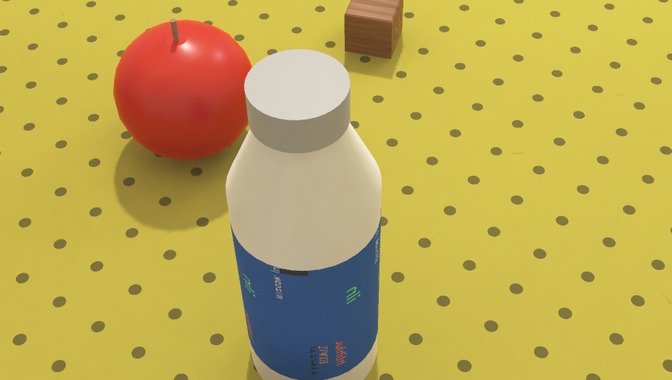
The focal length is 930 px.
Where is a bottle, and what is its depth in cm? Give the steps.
Pixel: (306, 222)
Endpoints: (229, 214), (380, 214)
Size in pixels = 380 − 229 = 151 px
Actual size ≈ 4.7 cm
Distance from the camera = focal length × actual size ÷ size in pixels = 930 × 4.7 ÷ 151 = 28.9 cm
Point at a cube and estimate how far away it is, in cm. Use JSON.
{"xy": [373, 27], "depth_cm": 46.5}
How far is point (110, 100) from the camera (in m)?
0.461
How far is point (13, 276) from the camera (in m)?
0.390
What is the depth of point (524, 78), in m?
0.467
